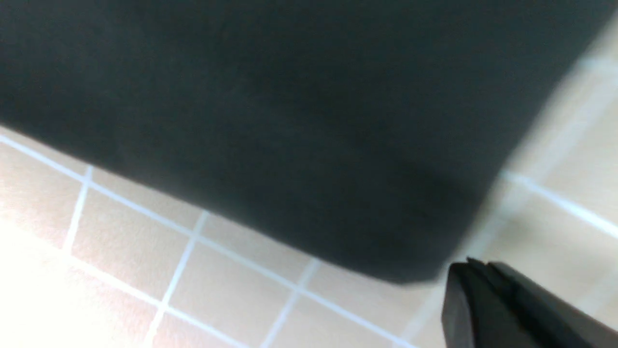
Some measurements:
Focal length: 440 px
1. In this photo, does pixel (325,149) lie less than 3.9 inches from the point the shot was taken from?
no
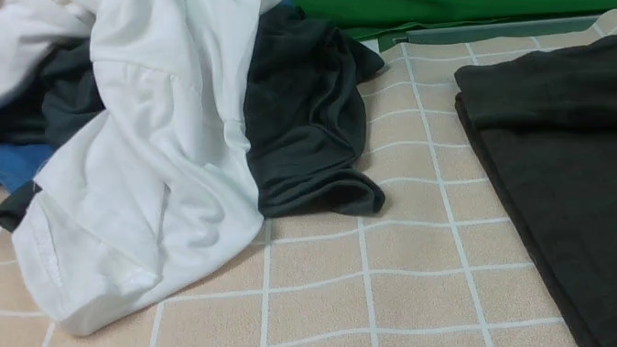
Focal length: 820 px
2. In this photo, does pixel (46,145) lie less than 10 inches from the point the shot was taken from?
no
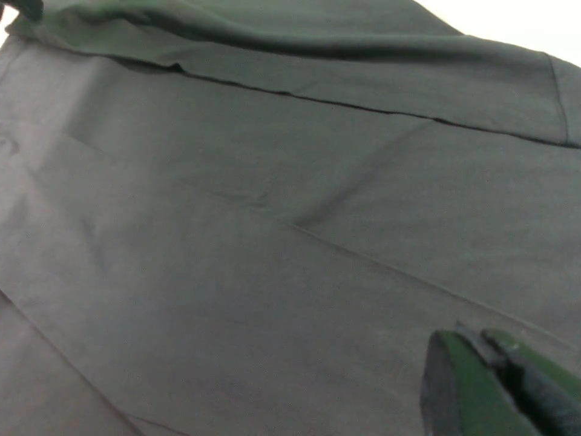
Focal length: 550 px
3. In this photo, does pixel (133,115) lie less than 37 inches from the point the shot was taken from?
yes
